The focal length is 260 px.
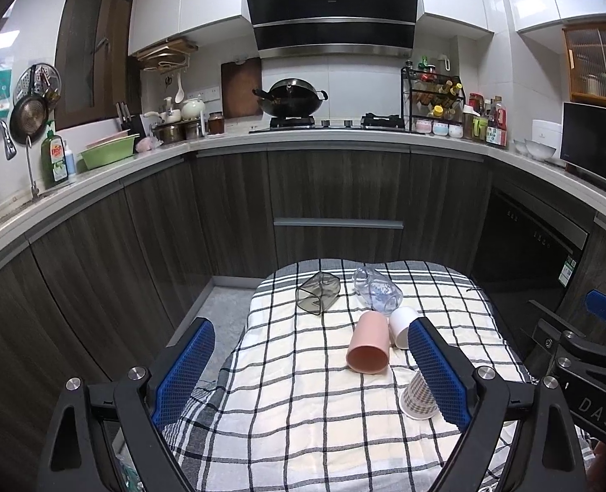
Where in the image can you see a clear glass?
(377,289)

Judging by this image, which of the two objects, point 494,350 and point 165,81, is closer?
point 494,350

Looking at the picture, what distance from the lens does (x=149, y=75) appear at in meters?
1.271

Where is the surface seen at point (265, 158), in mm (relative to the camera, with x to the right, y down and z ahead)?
(-162, -376, 1058)

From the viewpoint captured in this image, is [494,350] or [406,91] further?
[406,91]

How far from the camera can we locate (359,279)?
0.637 m

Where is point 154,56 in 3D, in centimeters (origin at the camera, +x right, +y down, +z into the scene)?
(-88.4, -111.1, 101.1)

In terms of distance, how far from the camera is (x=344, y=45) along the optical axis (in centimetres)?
111.0

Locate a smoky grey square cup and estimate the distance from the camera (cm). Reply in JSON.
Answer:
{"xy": [318, 292], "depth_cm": 59.8}

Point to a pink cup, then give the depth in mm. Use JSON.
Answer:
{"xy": [368, 348], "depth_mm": 421}

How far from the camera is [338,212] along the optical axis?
3.722ft

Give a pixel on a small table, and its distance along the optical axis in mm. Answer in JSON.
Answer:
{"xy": [271, 468], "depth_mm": 256}

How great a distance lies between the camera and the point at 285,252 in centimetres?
127.0

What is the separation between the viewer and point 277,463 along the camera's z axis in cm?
26.5

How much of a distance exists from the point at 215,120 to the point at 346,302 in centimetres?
135.6

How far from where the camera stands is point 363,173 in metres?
1.034

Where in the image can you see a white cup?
[402, 324]

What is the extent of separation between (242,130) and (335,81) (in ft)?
2.212

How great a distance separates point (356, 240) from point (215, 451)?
3.427 feet

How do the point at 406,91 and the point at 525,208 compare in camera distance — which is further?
the point at 406,91

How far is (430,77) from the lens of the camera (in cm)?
106.1

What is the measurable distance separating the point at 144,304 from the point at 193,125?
3.723ft
